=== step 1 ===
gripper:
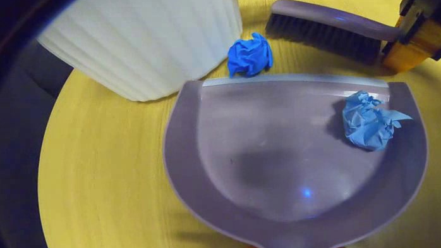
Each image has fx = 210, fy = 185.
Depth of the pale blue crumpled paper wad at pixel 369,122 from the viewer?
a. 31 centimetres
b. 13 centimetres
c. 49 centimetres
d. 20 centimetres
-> b
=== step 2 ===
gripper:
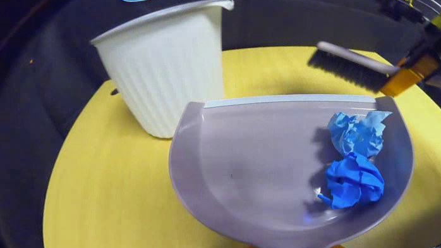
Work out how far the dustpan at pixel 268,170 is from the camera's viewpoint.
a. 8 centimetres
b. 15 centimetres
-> b
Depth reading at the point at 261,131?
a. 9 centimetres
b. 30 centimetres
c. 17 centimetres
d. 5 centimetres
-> c
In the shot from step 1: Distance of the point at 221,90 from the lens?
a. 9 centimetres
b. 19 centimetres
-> b
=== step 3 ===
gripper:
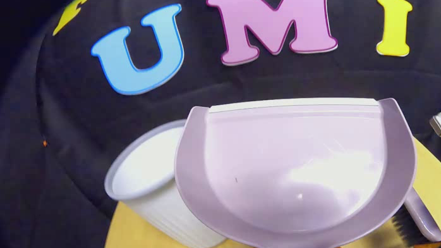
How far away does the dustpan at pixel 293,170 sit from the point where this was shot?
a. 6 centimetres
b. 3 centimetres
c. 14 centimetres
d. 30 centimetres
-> c
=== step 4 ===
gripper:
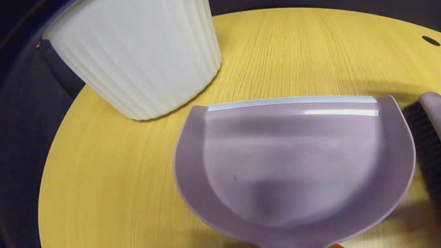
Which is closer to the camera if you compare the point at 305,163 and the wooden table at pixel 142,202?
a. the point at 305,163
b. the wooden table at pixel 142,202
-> a
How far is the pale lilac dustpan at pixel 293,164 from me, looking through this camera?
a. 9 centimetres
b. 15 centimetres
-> b
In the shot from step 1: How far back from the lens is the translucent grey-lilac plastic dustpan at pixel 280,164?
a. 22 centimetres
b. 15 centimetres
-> b
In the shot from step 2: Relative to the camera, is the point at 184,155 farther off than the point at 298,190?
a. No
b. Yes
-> b
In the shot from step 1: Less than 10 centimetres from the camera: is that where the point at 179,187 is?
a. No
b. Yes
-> a
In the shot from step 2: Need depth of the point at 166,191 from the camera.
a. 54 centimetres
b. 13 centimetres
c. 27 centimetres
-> c
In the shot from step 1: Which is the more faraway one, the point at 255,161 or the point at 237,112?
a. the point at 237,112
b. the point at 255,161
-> a
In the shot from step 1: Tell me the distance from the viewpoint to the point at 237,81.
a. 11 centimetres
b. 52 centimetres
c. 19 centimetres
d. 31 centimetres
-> c
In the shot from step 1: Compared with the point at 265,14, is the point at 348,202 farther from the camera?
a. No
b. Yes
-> a
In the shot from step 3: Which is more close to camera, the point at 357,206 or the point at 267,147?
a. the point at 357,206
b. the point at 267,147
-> a
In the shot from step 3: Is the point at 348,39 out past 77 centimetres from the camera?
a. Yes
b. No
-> b
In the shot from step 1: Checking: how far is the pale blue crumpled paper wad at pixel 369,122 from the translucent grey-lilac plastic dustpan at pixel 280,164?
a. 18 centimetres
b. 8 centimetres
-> b
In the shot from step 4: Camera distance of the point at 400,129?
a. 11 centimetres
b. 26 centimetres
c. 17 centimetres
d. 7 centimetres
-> a
